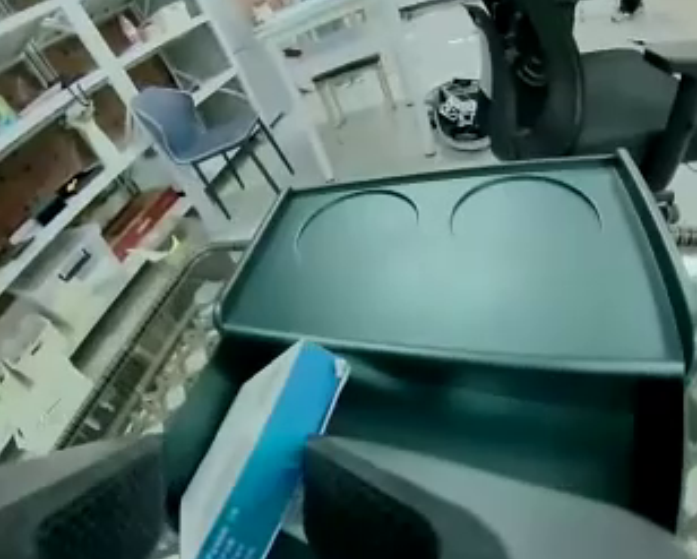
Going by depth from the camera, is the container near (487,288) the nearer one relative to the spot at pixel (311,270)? yes
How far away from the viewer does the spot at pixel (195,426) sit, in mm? 178 mm
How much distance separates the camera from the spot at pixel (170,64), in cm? 212.9 cm
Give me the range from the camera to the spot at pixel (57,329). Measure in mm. 1142 mm
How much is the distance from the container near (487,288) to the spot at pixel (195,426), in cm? 17.6 cm
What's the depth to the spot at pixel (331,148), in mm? 2009 mm
